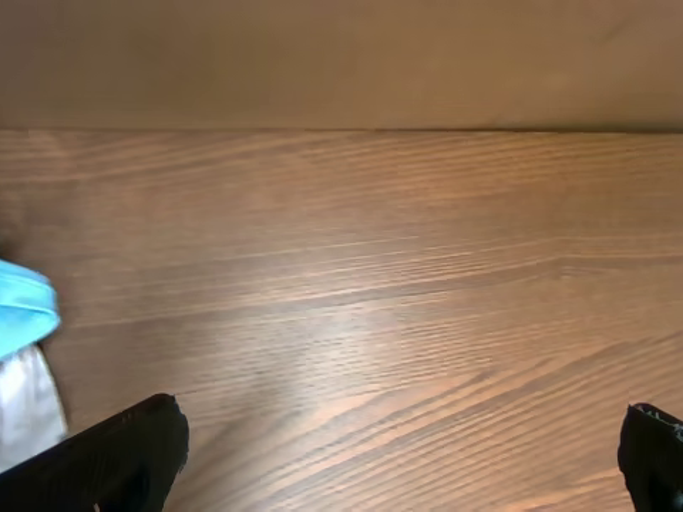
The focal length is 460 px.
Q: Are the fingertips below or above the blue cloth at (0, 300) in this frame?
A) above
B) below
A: B
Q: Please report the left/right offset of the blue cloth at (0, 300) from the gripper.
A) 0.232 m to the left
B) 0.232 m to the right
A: A
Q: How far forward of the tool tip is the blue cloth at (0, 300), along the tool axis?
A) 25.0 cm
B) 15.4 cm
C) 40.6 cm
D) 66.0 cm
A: B
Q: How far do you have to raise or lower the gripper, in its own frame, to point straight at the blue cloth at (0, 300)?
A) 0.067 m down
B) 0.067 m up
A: A
